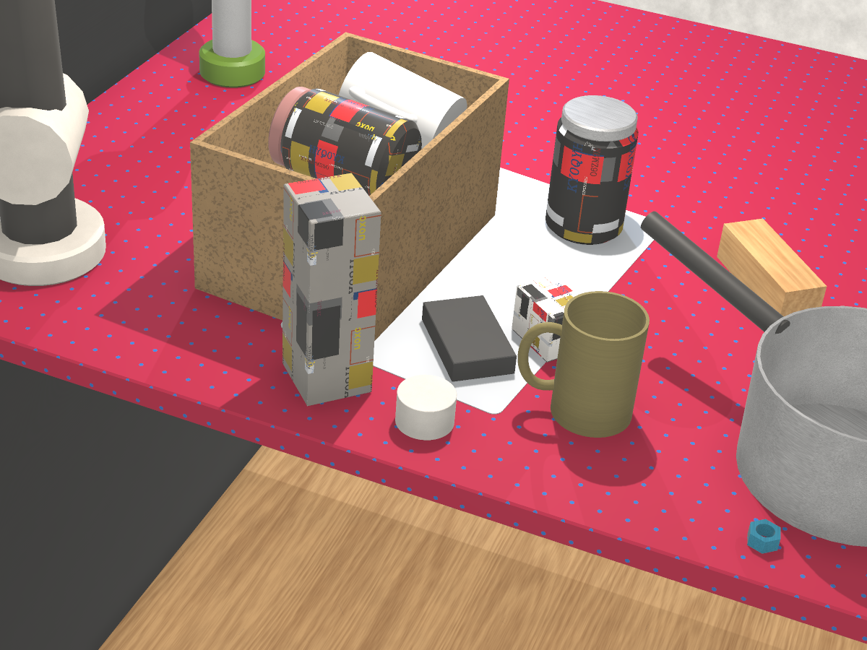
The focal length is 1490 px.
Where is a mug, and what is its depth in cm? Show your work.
Pixel: (593, 362)
Endpoints: (566, 429), (592, 291)
Size in the image = √((592 - 566)² + (429 - 291)²) = 140 px
Real size ≈ 13.0 cm
Depth = focal length × real size / size in the image = 1490 × 13.0 / 140 = 138.4 cm
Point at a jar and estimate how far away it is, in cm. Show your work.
Pixel: (340, 138)
Endpoints: (272, 118), (405, 163)
Size in the image = √((405 - 272)² + (163 - 118)²) = 140 px
Real size ≈ 14.0 cm
Depth = focal length × real size / size in the image = 1490 × 14.0 / 140 = 149.0 cm
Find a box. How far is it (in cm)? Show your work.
Pixel: (329, 287)
Endpoints: (330, 400), (332, 176)
Size in the image = √((332 - 330)² + (400 - 176)²) = 224 px
Real size ≈ 21.2 cm
Depth = focal length × real size / size in the image = 1490 × 21.2 / 224 = 141.0 cm
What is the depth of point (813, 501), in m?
1.27
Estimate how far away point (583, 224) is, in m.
1.63
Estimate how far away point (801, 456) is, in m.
1.26
